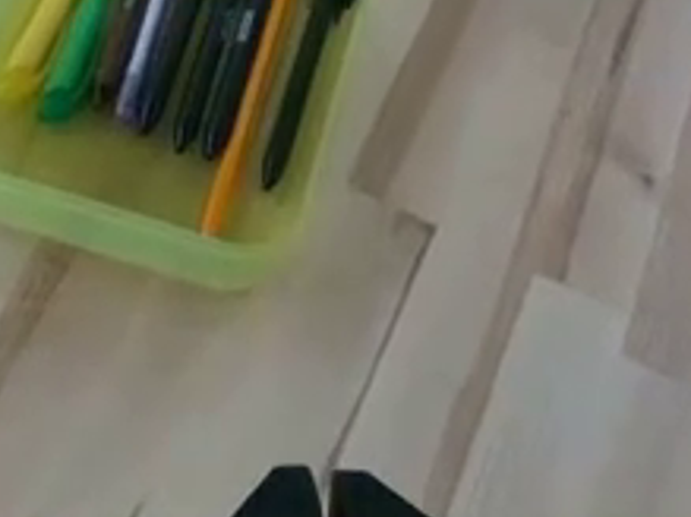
Let me know the depth of point (468,405).
=> Around 39.4cm
How far off is point (528,455) from point (108,55)?
=> Around 23.3cm
i need the depth for point (405,282)
=> Around 41.6cm
